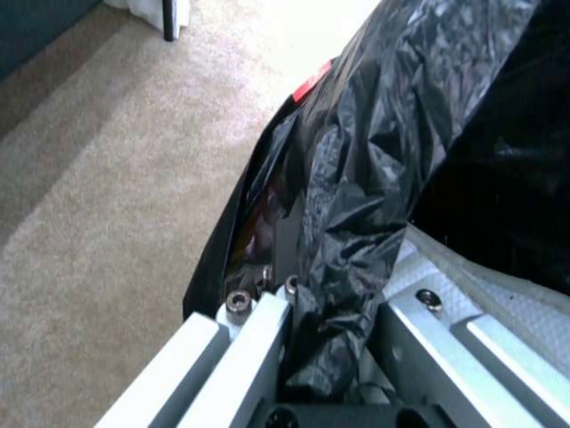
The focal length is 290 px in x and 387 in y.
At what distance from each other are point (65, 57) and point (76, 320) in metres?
0.49

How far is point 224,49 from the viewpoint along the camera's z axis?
0.84m

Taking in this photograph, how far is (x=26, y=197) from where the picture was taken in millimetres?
488

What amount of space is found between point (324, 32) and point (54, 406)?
1062 millimetres

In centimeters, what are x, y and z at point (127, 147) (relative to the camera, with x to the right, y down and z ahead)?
(-31.8, -10.4, 59.2)

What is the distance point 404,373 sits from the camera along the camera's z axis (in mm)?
89

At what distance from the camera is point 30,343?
0.40 m

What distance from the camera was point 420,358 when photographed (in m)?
0.08

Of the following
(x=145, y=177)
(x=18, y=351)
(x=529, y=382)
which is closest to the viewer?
(x=529, y=382)

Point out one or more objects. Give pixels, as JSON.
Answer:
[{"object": "trash bin", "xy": [380, 149]}]

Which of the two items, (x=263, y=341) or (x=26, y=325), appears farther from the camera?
(x=26, y=325)

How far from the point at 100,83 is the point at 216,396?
0.75 metres

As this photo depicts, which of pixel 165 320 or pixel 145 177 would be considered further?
pixel 145 177

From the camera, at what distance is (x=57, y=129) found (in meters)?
0.57

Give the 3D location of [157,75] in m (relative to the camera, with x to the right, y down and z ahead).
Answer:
(-0.312, -0.257, 0.713)

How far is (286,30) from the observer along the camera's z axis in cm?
99.0

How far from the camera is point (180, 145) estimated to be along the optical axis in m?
0.63

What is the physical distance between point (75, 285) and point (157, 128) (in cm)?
29.6
